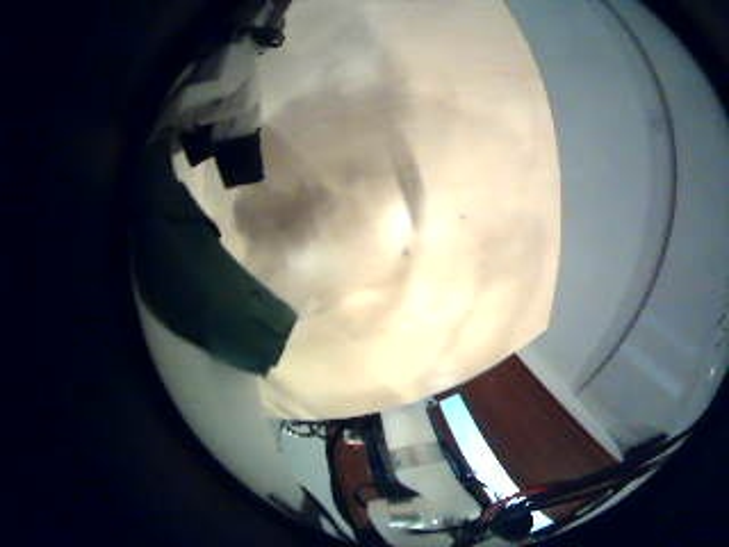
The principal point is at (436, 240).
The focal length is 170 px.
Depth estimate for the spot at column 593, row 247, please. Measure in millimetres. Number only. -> 480
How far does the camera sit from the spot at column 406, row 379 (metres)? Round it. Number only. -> 0.20
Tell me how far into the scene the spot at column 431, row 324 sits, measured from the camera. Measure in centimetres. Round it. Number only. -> 18
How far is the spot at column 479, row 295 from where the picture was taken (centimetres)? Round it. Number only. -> 19
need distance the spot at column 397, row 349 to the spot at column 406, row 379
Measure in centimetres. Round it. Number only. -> 7
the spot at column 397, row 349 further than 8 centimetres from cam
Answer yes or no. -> yes
